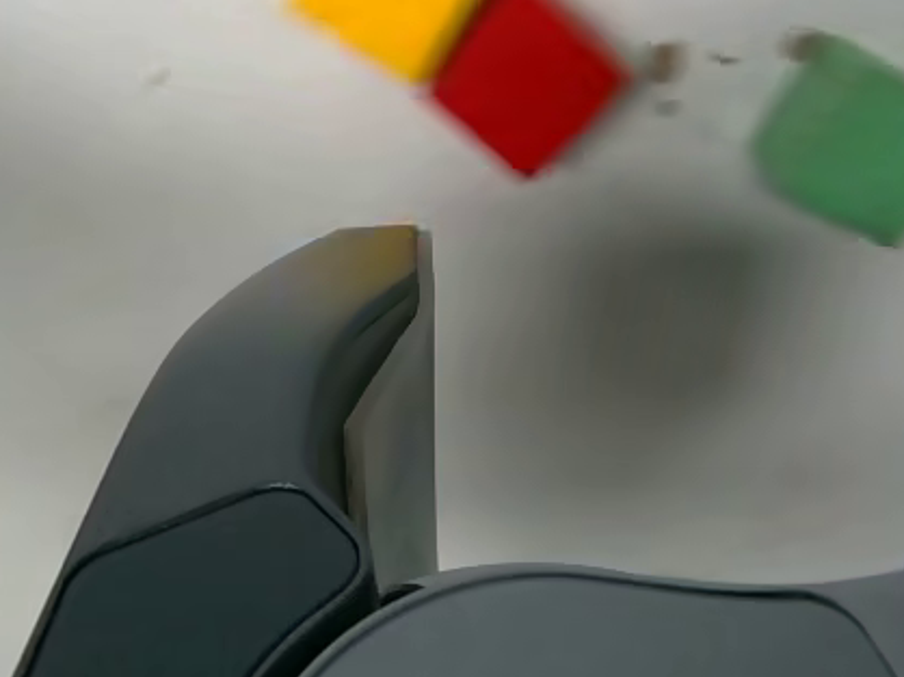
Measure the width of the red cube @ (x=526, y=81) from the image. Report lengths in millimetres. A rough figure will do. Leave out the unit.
44
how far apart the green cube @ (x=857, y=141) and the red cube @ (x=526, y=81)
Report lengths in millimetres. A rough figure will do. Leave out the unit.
110
